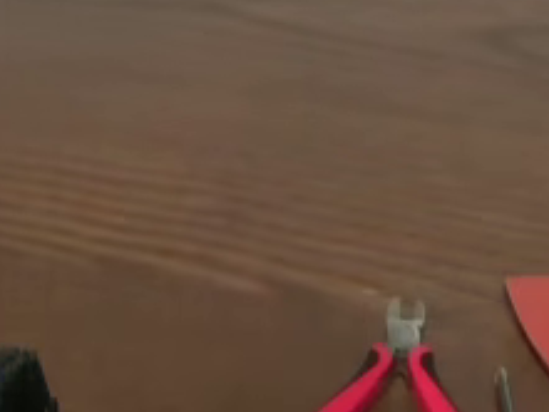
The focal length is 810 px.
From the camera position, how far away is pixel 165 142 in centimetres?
43.6

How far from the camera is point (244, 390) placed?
1.018 ft

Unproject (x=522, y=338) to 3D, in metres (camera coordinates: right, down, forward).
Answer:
(0.098, 0.053, 0.314)

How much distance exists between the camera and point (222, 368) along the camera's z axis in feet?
1.048

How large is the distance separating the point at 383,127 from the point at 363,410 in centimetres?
18.7

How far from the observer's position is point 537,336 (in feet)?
0.985

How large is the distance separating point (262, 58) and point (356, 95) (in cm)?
7.2

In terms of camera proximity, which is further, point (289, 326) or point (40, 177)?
point (40, 177)

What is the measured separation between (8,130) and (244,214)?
0.147m

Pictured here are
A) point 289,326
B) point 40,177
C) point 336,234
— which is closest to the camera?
point 289,326

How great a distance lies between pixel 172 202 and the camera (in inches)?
15.70

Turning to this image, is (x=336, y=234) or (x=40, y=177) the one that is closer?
(x=336, y=234)

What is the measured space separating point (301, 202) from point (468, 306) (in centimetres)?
10.0

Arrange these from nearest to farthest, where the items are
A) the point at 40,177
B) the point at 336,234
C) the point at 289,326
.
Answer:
1. the point at 289,326
2. the point at 336,234
3. the point at 40,177

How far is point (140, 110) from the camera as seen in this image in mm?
464

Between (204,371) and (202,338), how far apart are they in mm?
16

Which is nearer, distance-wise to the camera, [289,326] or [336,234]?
[289,326]

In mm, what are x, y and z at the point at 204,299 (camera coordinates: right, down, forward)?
(-26, 37, 348)

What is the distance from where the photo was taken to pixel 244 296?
34.7 centimetres

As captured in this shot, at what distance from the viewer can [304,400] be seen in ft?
0.995

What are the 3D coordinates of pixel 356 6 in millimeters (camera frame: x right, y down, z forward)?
(57, -140, 556)

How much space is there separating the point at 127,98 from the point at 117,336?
0.178 m

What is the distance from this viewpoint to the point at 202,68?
496 mm
